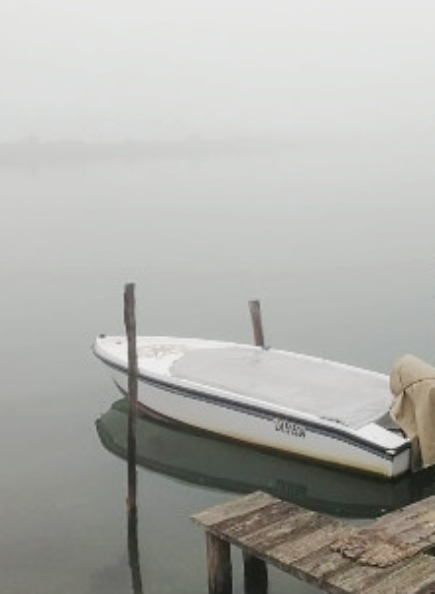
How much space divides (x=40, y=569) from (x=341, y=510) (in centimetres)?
501

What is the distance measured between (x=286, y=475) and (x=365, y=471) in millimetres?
1957

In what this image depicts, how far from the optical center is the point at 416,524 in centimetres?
969

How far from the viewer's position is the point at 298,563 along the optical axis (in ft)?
29.8

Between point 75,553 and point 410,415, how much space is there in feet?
19.4

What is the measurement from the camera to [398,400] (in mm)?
14100

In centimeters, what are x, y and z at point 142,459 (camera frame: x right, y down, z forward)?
(-151, 337, 1770)

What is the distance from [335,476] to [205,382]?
3.40 meters

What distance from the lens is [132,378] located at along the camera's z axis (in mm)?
14139

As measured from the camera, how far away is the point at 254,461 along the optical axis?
648 inches

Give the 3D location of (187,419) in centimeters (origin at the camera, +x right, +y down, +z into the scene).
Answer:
(-57, 252, 1724)

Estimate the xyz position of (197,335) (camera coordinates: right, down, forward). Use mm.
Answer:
(-657, 1382, 29815)

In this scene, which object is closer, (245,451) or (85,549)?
(85,549)

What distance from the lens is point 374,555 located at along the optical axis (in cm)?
906

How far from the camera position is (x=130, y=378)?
14.2 m

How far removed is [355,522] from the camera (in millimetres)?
14142

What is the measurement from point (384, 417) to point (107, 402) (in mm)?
10183

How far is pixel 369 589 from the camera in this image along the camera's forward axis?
8.47m

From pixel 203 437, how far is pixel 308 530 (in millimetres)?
7522
